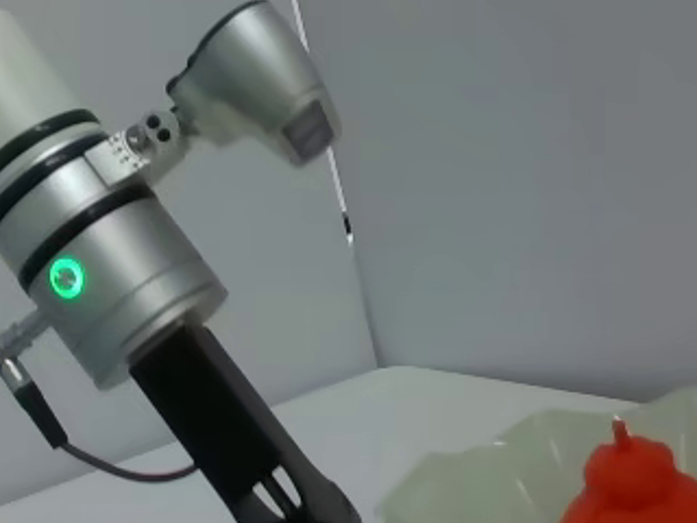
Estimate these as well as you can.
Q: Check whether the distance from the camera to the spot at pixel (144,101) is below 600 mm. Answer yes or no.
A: No
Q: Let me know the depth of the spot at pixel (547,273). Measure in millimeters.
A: 899
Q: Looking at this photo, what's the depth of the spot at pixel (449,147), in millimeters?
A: 946
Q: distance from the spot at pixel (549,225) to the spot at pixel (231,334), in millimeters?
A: 270
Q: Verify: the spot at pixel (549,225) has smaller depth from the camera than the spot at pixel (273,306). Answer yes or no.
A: Yes
